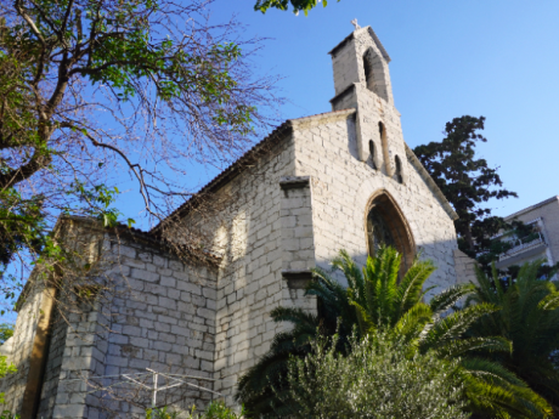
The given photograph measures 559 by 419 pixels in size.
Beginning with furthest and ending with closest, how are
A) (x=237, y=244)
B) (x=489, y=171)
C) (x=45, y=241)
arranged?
(x=489, y=171) → (x=237, y=244) → (x=45, y=241)

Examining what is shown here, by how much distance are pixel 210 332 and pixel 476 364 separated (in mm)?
6026

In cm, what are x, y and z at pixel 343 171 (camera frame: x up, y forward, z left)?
(91, 1382, -155)

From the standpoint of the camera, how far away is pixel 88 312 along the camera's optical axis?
1115 centimetres

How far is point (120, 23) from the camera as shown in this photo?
7.37m

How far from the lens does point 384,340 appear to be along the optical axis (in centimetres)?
872

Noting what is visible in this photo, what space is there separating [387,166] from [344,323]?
6512 millimetres

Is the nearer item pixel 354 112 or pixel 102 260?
pixel 102 260

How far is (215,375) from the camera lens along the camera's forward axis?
486 inches

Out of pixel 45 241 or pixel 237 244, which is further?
pixel 237 244

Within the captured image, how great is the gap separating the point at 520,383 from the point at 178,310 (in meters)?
7.04

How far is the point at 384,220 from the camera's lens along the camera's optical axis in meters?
15.2

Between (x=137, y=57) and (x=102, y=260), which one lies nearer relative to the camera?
(x=137, y=57)

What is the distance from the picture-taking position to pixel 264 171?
1363 centimetres

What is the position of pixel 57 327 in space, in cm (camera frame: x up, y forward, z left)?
(-243, 1172, 458)

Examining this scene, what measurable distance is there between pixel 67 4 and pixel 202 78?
6.54 feet

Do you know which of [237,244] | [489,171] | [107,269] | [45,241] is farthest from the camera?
[489,171]

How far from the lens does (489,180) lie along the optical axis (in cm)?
2250

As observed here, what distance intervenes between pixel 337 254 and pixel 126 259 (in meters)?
4.55

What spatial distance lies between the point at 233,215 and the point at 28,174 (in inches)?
291

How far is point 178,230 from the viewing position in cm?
784

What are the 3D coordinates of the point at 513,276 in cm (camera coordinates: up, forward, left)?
(-238, 2024, -831)

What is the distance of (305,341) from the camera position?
361 inches
